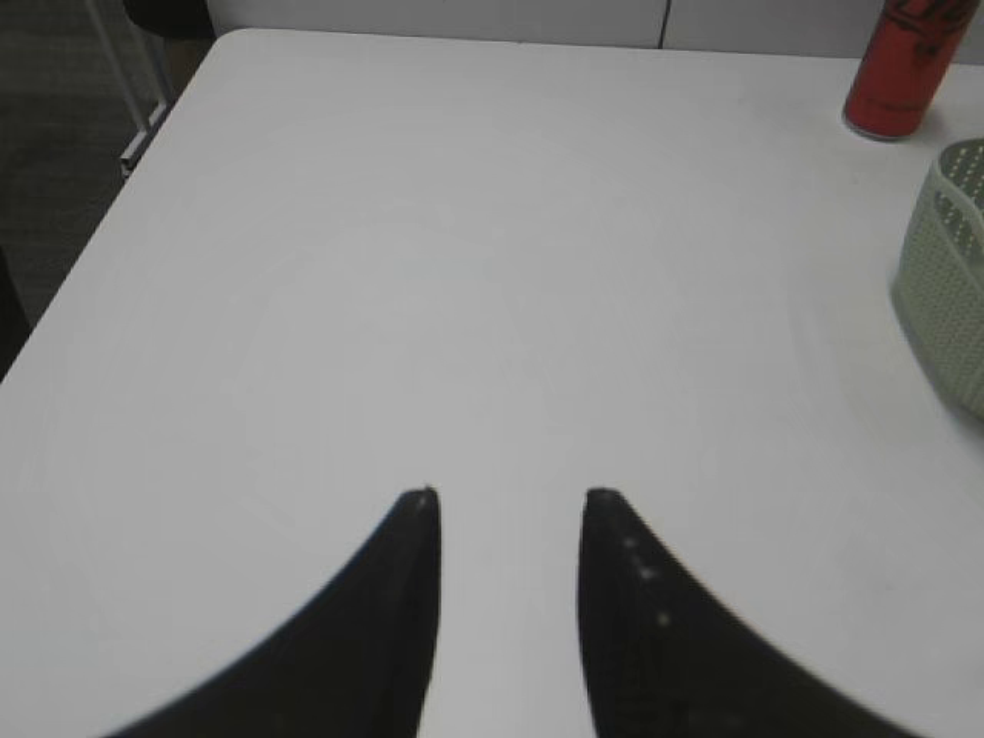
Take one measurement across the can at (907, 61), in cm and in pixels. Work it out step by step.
Actual span ≈ 5.8 cm
Edge pixels: (869, 44), (943, 77)
Apparent span = √((943 - 869)² + (77 - 44)²) = 81 px
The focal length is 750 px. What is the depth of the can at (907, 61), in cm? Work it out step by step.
Depth = focal length × actual span / apparent span = 750 × 5.8 / 81 = 53.7 cm
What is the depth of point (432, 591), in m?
0.107
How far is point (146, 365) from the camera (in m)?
0.446
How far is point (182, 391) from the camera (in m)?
0.432
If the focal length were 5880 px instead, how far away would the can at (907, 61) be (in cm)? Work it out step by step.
Depth = focal length × actual span / apparent span = 5880 × 5.8 / 81 = 421.0 cm
